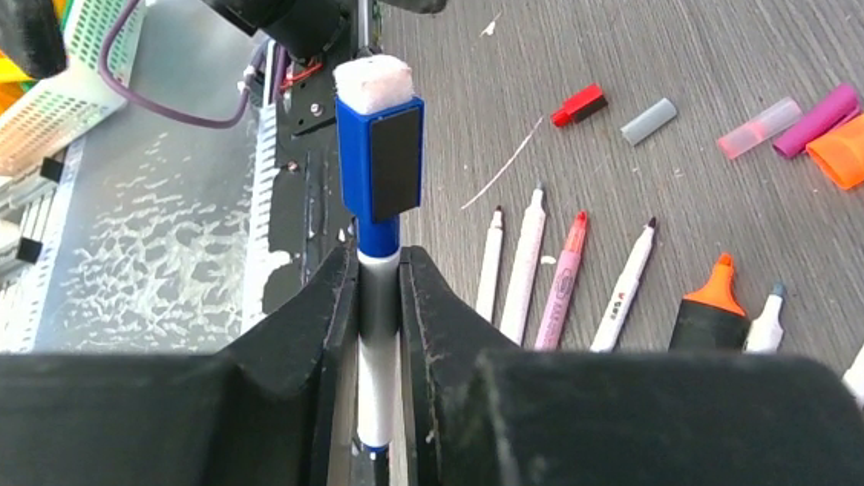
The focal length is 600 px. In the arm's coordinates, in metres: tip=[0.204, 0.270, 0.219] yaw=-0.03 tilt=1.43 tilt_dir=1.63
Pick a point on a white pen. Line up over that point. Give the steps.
White pen: at (622, 293)
Where the gripper would land: (606, 396)
Offset right in the picture: about 0.020 m
Offset up in the picture: about 0.048 m
Picture right, in the arm's axes = (cos(yaw), sin(yaw)) = (cos(-0.03), sin(-0.03)) = (1.000, -0.030)
Picture up, in the arm's axes = (-sin(yaw), cos(yaw)) = (0.030, 1.000)
Move = offset right * picture right + offset up * picture up = 0.020 * (1.000, -0.030) + 0.048 * (0.030, 1.000) = (0.021, 0.047) m
Target = tip + move = (0.204, 0.270) + (0.021, 0.047) = (0.225, 0.317) m
Distance to move = sqrt(0.021^2 + 0.047^2) = 0.051 m
Lined up already (within 0.02 m)? 0.051 >= 0.02, so no
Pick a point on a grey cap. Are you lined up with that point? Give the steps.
Grey cap: at (661, 112)
Where the gripper would land: (606, 396)
Offset right in the picture: about 0.061 m
Offset up in the picture: about 0.144 m
Picture right, in the arm's axes = (cos(yaw), sin(yaw)) = (cos(-0.03), sin(-0.03)) = (1.000, -0.030)
Picture up, in the arm's axes = (-sin(yaw), cos(yaw)) = (0.030, 1.000)
Move = offset right * picture right + offset up * picture up = 0.061 * (1.000, -0.030) + 0.144 * (0.030, 1.000) = (0.065, 0.142) m
Target = tip + move = (0.204, 0.270) + (0.065, 0.142) = (0.269, 0.412) m
Distance to move = sqrt(0.065^2 + 0.142^2) = 0.156 m
Lined up (within 0.02 m)? 0.156 >= 0.02, so no
